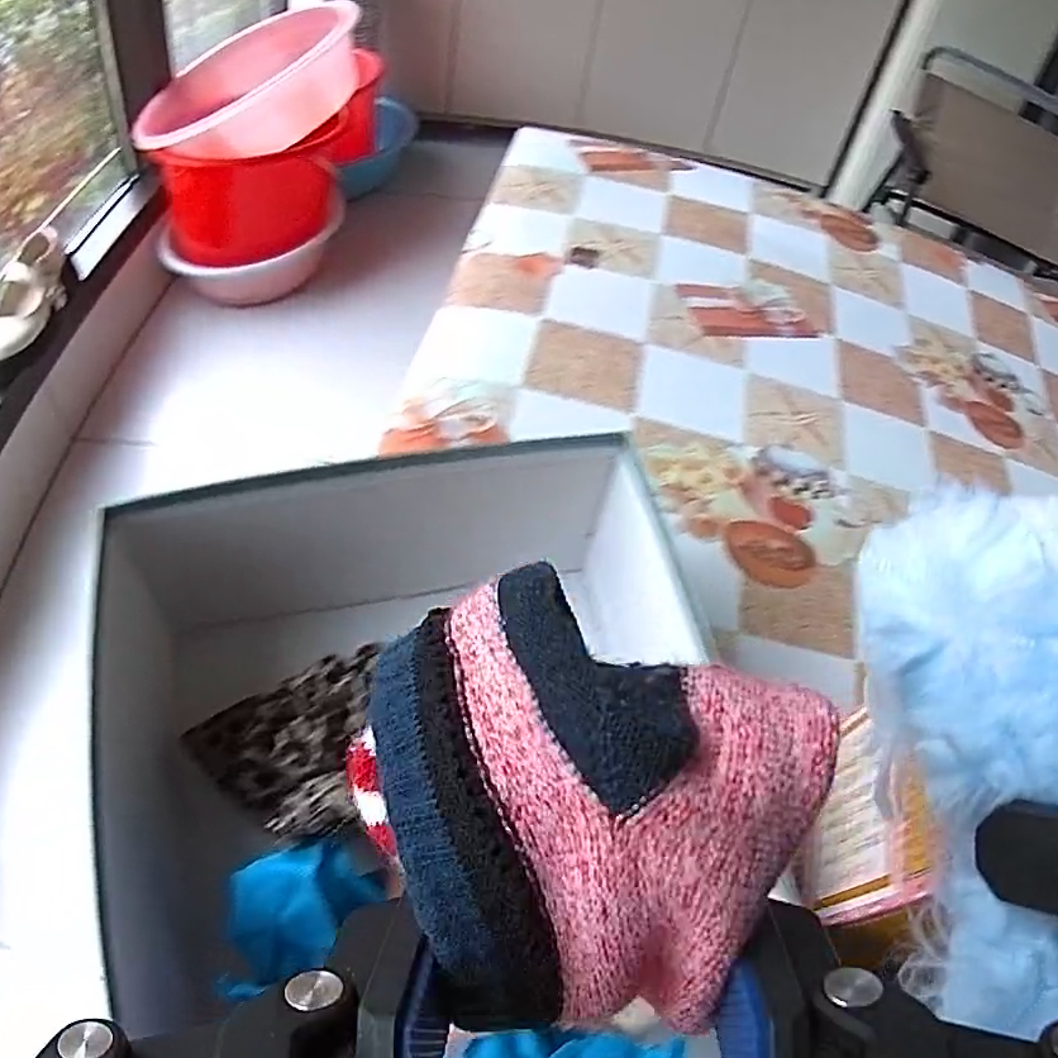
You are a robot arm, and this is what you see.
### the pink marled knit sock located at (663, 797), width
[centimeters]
About 5.0 cm

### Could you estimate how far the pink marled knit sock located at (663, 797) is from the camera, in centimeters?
About 8.2 cm

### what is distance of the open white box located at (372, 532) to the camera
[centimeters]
About 30.4 cm

